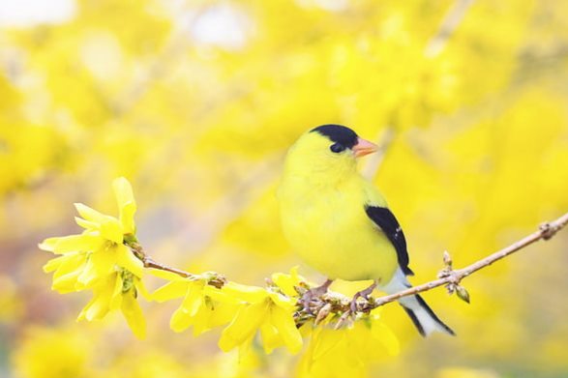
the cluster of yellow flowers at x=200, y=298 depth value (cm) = 50
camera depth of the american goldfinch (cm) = 53
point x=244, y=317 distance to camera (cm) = 50
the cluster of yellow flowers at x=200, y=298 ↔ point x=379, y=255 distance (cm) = 9
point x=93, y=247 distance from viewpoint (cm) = 50
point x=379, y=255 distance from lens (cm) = 53
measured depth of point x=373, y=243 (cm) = 53
